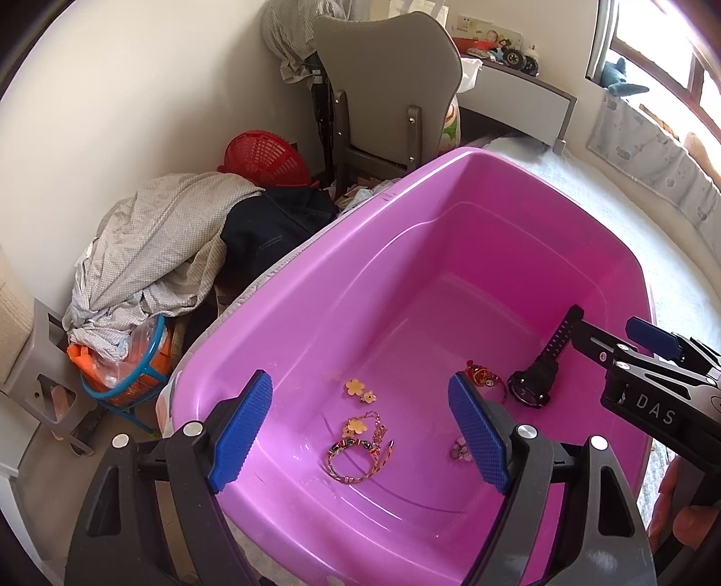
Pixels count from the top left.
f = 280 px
Operator: For this image, is the camera closer to the blue-rimmed bin near (131, 365) or not, when compared with the pink plastic tub near (451, 189)?
Robot: No
Operator: Which is farther away in this picture, pixel (578, 268) or the grey chair near (388, 77)? Answer in a sentence.
Robot: It would be the grey chair near (388, 77).
Operator: How much distance separates the camera from the black watch near (534, 381) in centimeters? Tell me briefly.
Robot: About 23.9 cm.
Operator: please estimate depth for the red basket near (264, 158)
Report lengths in centimeters. Answer in a sentence.
Robot: It's about 75.8 cm away.
Operator: Looking from the camera, how much further away is pixel (197, 118) than pixel (351, 345) in centimeters? Tell me briefly.
Robot: Roughly 44.4 cm farther from the camera.
Operator: Judging from the image, how far is the red basket near (264, 158) from the blue-rimmed bin near (131, 365) in centimeters? Tell me briefly.
Robot: Roughly 71.4 cm.
Operator: What is the Euclidean distance between the black watch near (534, 381) and the pink plastic tub near (451, 189) in centimeters? Tell me briefly.
Robot: 21.6 cm
Operator: So how far is the grey chair near (388, 77) from pixel (578, 268) in centimeters? Tell me briefly.
Robot: Approximately 63.7 cm.
